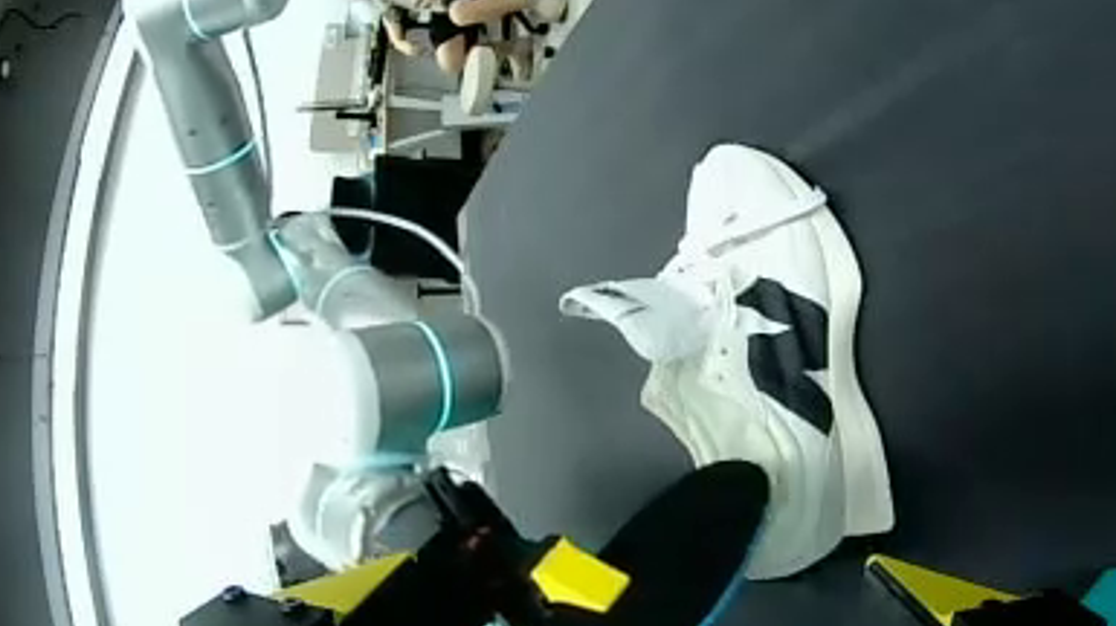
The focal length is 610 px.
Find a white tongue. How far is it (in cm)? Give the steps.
Location: (653, 314)
Endpoints: (588, 284), (703, 345)
Size in the image = √((703 - 588)² + (345 - 284)²) = 130 px
True size ≈ 7.1 cm
Distance from the camera = focal length × true size / size in the image = 610 × 7.1 / 130 = 33.3 cm
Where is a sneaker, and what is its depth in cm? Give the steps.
Location: (743, 328)
Endpoints: (671, 429), (859, 298)
Size in the image = √((859 - 671)² + (429 - 298)²) = 229 px
True size ≈ 14.2 cm
Distance from the camera = focal length × true size / size in the image = 610 × 14.2 / 229 = 37.8 cm
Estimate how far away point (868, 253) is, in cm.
36.4
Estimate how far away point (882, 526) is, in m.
0.34
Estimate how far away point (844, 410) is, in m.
0.35
